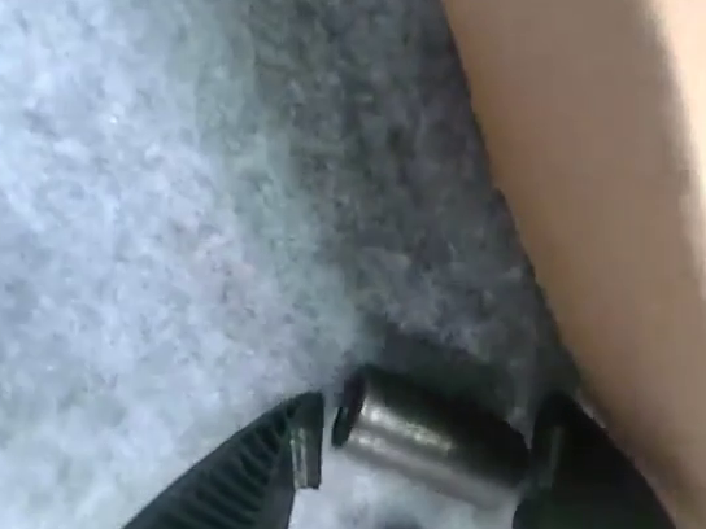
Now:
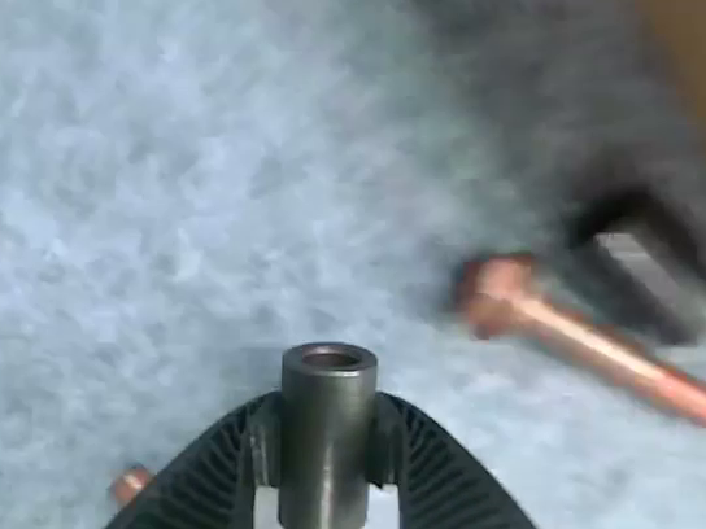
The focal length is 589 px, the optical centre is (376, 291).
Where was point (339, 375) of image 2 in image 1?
out of view
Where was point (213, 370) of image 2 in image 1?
out of view
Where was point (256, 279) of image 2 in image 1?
hidden
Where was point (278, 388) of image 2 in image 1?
out of view
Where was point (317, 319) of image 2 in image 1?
out of view
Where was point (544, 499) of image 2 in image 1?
out of view
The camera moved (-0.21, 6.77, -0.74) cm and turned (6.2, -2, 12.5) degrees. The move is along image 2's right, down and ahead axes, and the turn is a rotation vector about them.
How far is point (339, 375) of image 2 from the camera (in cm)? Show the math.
Same point in image 1: out of view, so can't triangulate
Depth by eye ≈ 10.9 cm
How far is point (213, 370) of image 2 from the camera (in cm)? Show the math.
Same point in image 1: out of view, so can't triangulate
Depth by eye ≈ 13.1 cm
